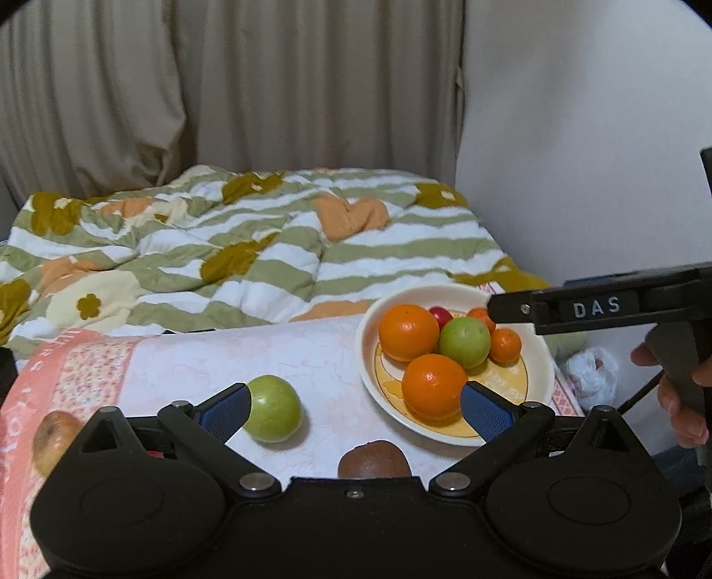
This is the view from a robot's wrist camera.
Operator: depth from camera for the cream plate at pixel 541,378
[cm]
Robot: That's 29.2 cm.
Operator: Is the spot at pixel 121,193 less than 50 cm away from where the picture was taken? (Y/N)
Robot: N
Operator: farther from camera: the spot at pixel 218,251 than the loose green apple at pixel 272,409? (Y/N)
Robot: Y
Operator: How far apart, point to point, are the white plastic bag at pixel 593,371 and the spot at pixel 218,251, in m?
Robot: Best guess: 0.974 m.
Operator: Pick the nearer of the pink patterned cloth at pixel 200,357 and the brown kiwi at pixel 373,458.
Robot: The closer one is the brown kiwi.
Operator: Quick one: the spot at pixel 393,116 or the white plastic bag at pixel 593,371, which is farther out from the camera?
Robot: It would be the spot at pixel 393,116.
